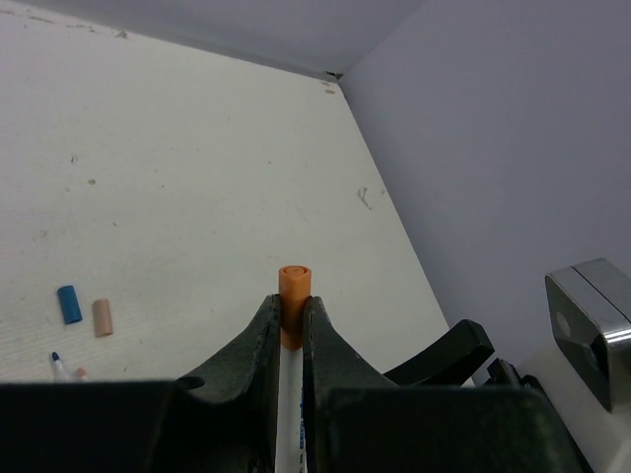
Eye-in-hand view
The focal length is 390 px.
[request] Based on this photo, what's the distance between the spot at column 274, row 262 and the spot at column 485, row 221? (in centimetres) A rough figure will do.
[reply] 42
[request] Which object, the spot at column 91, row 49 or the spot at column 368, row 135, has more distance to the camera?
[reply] spot at column 368, row 135
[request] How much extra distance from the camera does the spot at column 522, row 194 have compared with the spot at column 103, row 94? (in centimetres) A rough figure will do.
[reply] 24
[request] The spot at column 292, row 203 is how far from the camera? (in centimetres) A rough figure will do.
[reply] 56
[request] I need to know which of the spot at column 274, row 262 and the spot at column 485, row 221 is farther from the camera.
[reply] spot at column 485, row 221
